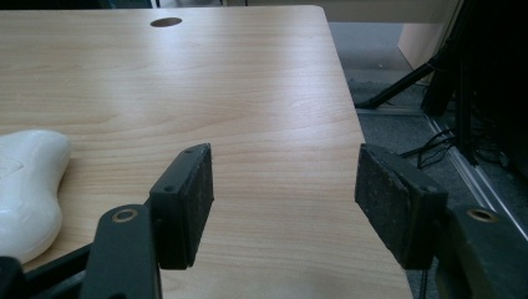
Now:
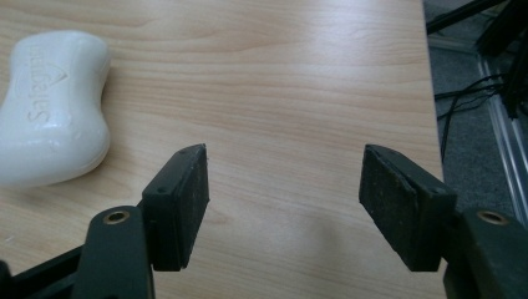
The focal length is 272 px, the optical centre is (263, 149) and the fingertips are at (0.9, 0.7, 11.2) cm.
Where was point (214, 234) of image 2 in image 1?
out of view
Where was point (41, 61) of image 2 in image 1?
[1, 157]
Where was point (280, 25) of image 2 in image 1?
[228, 106]
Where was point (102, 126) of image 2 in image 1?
[54, 208]
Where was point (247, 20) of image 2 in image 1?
[199, 106]
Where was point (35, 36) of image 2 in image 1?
[0, 138]
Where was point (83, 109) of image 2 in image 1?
[35, 194]
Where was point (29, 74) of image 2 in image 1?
out of view
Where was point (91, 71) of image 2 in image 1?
[49, 161]
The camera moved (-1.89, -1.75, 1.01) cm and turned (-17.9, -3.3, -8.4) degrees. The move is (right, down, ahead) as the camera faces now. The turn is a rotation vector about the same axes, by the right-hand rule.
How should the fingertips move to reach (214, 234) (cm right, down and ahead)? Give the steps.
Match in image 1: out of view, so can't triangulate
Depth ≈ 12.3 cm
Right of the camera = (x − centre x) × depth / focal length = (214 − 263) × 12.3 / 272 = -2.2 cm
Down from the camera = (y − centre y) × depth / focal length = (234 − 149) × 12.3 / 272 = 3.8 cm
Offset = (right, down, depth) − fingertips = (-2.2, 3.8, 12.3) − (0.9, 0.7, 11.2) = (-3.1, 3.1, 1.1) cm
Between the fingers? no
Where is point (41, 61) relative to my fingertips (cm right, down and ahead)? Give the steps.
Match in image 1: (1, 157)
Lens distortion: small
Without the rotation = (1, 157) rotated by (17.9, 3.3, 8.4) degrees = (23, 33)
Shift in y = 33 − 61 = -28 px
Pixels from centre = 33 − 149 = -116 px
Depth = (focal length × move down − pixels from centre × move ahead) / shift = (272 × (-1.75) − (-116) × 1.01) / (-28) = (-476 − (-117.16)) / (-28) = -358.84 / (-28) = 12.8 cm
Right of the camera ≈ -10.6 cm
Down from the camera ≈ -4.2 cm
Offset = (right, down, depth) − fingertips = (-10.6, -4.2, 12.8) − (0.9, 0.7, 11.2) = (-11.5, -4.9, 1.6) cm
Between the fingers? no
